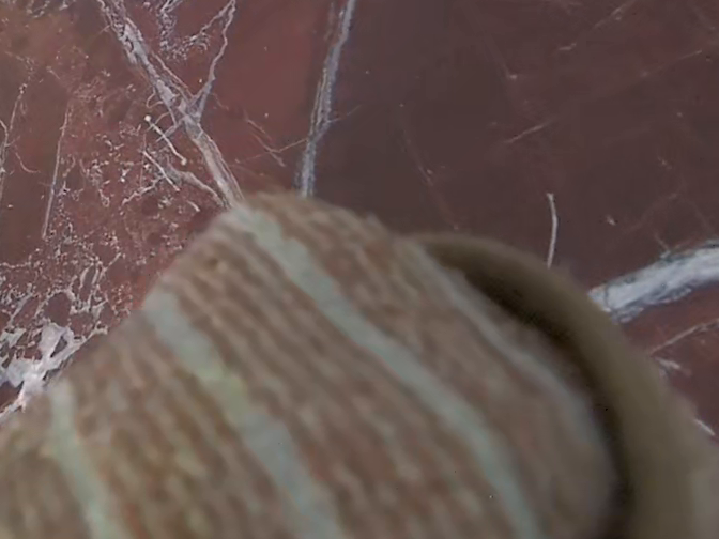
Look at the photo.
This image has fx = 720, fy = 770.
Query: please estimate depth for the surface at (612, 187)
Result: 265 millimetres
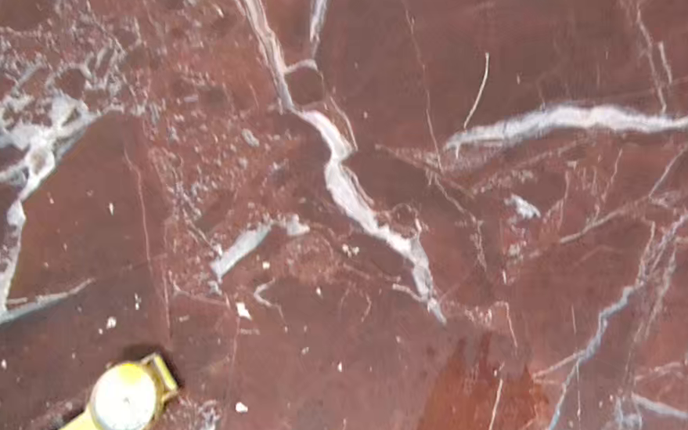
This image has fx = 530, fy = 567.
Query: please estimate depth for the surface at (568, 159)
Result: 220 millimetres
